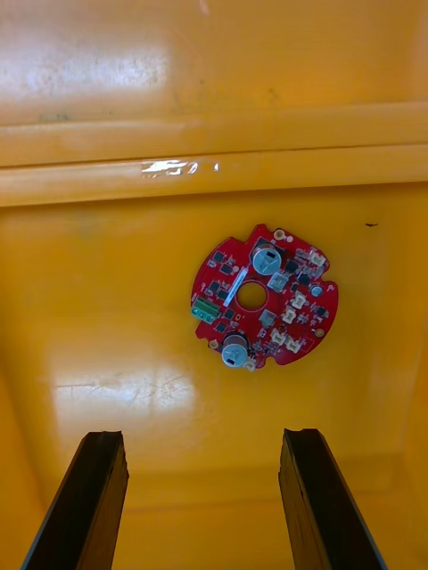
### Looking at this photo, what's the depth of the spot at [125, 31]? (in millimeters) Just the number.
178

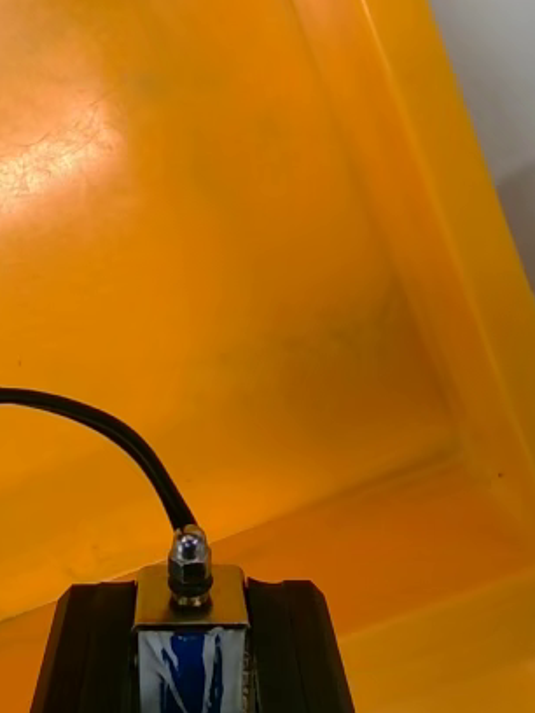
### Looking at this photo, what's the depth of the spot at [88, 187]? (in millimeters) Just the number.
229

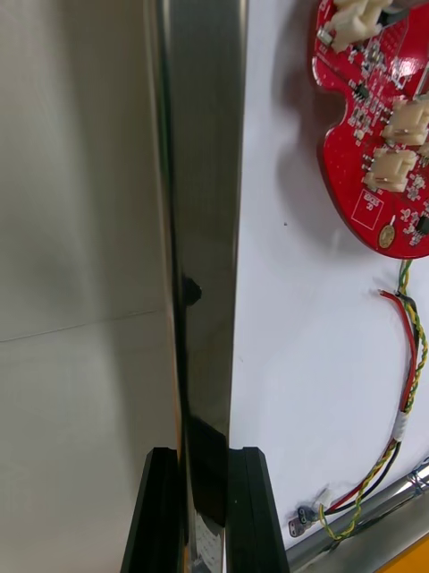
### Looking at this photo, what's the depth of the spot at [105, 569]? (in millimeters) Just the number.
175

